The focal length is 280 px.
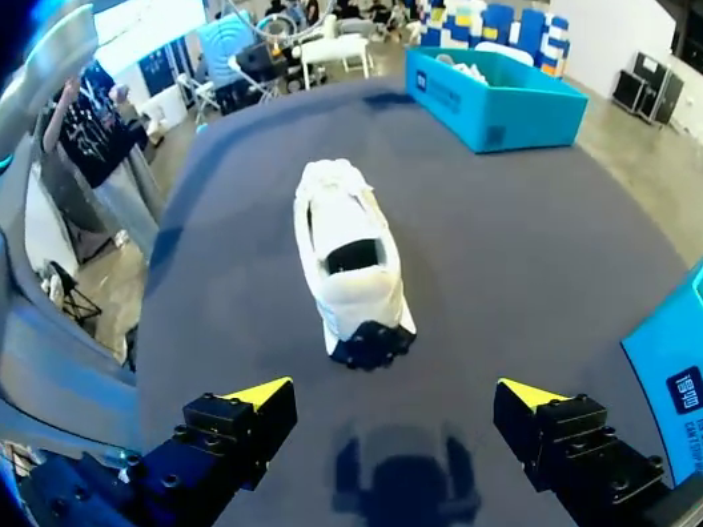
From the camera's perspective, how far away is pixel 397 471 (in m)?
0.204

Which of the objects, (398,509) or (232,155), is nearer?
(398,509)

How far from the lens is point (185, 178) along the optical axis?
1.905 ft

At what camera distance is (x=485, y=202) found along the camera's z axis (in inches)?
15.17

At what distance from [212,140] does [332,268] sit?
68.8 centimetres

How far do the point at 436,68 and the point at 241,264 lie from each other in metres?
0.538

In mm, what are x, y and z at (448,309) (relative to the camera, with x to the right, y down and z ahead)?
(107, 51, 296)

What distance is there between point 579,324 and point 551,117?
426mm

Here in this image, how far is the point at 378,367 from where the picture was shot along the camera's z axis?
0.886 ft

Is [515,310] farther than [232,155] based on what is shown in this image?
No

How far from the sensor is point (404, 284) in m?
0.324

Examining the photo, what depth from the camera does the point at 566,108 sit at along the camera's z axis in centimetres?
38.4

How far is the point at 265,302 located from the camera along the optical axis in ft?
1.109

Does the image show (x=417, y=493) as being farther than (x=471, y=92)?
No

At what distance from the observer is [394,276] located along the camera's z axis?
220 millimetres

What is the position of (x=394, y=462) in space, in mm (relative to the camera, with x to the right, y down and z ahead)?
(33, 184, 211)

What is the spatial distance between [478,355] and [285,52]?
124.32 inches
